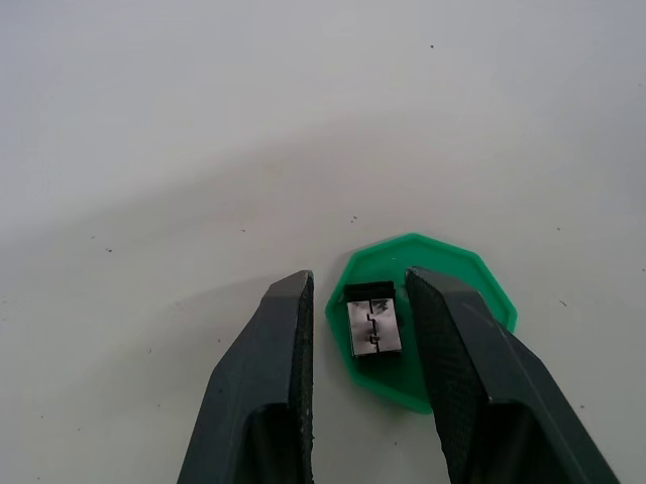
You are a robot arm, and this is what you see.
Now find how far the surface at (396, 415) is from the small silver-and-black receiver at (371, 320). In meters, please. About 0.024 m apart.
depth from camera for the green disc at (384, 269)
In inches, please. Its depth is about 4.5 in.
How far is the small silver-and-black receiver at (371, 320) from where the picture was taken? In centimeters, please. Roughly 10.4 cm.
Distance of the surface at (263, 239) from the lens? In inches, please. The surface at (263, 239) sits about 5.0 in away.
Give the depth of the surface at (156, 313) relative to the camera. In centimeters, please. About 11.6 cm.
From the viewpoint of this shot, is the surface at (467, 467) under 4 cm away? no
